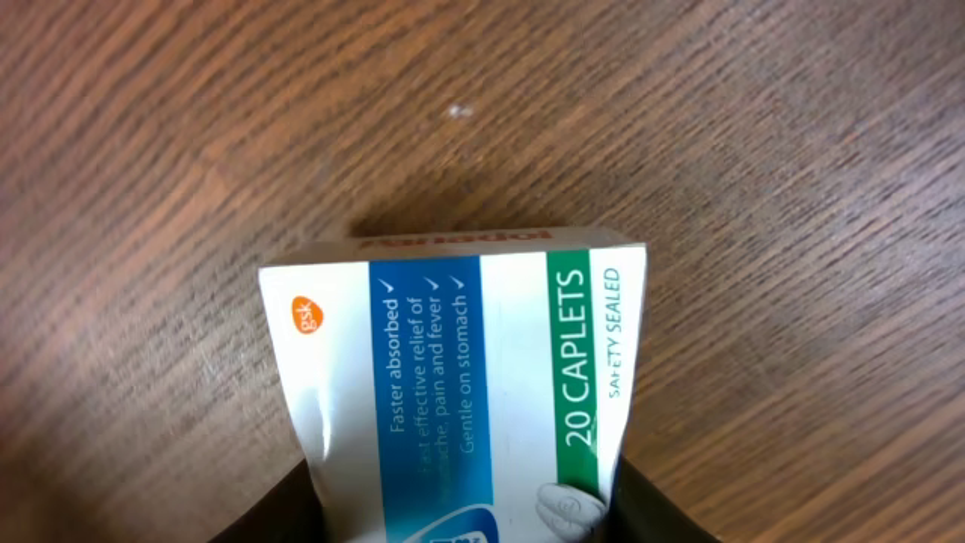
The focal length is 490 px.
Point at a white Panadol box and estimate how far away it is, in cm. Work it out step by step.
Pixel: (454, 337)
Endpoints: (284, 389), (633, 383)
Size in pixels = √((633 − 284)² + (389 − 383)²) = 349 px
Real size ≈ 4.9 cm
Distance = focal length × real size / size in pixels = 490 × 4.9 / 349 = 6.9 cm
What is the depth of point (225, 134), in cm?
8.9
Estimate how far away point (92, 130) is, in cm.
8.9
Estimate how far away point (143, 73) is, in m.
0.087
